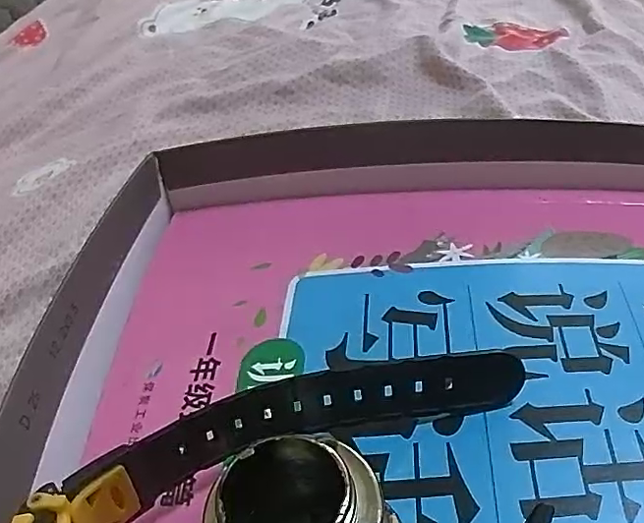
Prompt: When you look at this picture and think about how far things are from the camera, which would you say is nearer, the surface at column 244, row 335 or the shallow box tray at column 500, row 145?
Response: surface at column 244, row 335

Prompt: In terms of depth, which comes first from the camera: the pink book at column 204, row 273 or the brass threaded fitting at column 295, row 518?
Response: brass threaded fitting

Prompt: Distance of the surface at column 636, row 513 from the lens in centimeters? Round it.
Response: 12

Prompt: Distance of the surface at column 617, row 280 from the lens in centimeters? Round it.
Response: 18

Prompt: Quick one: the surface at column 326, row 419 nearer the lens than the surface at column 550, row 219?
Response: yes

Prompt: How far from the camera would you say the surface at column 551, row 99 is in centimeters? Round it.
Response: 31

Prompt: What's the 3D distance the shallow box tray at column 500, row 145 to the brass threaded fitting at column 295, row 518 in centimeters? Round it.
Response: 17

